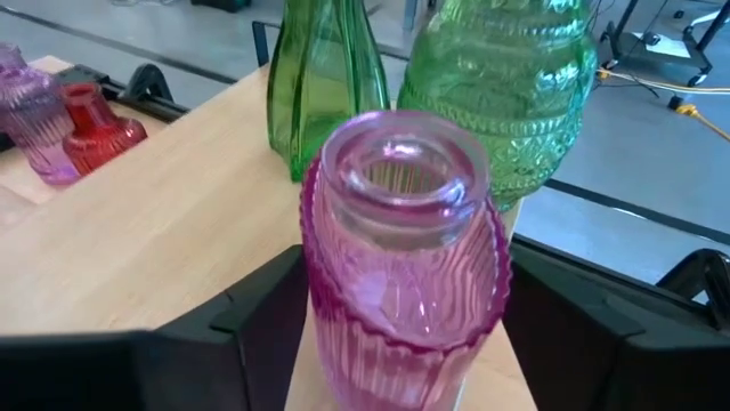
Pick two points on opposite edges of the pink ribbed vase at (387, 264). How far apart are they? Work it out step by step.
Real size ≈ 4.6 cm
Edges: (310, 275), (506, 248)
Size in the image = √((506 − 310)² + (275 − 248)²) = 198 px
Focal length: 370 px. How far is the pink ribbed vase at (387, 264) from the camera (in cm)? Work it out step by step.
Depth = focal length × real size ÷ size in the image = 370 × 4.6 ÷ 198 = 8.6 cm
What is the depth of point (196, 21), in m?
2.928
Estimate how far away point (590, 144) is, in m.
1.896
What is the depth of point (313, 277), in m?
0.087
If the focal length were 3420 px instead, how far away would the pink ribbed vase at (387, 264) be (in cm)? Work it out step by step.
Depth = focal length × real size ÷ size in the image = 3420 × 4.6 ÷ 198 = 79.5 cm
